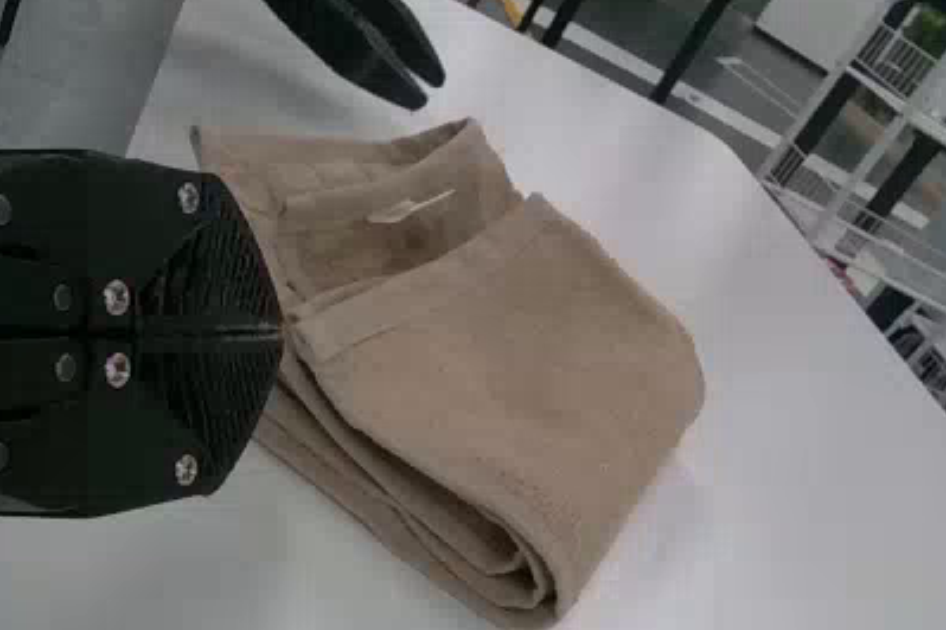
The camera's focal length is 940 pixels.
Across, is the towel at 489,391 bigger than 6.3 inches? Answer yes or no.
yes
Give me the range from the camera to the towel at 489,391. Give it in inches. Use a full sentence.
The depth of the towel at 489,391 is 13.6 inches.
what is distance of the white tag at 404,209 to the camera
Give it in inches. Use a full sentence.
The picture puts the white tag at 404,209 at a depth of 15.0 inches.
